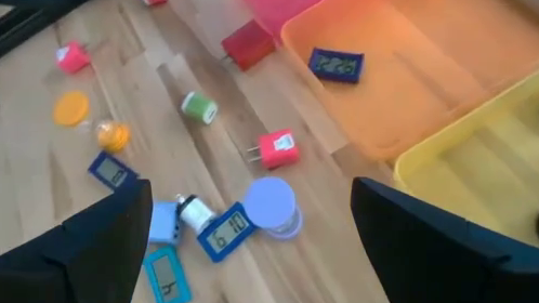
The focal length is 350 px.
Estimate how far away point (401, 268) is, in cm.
8.2
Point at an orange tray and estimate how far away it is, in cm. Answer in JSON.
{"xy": [450, 42], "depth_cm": 40.7}
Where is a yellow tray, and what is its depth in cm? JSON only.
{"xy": [484, 169], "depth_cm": 34.7}
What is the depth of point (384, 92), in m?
0.407
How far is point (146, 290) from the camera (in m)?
0.397
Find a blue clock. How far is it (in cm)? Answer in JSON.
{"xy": [232, 227], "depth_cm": 38.5}
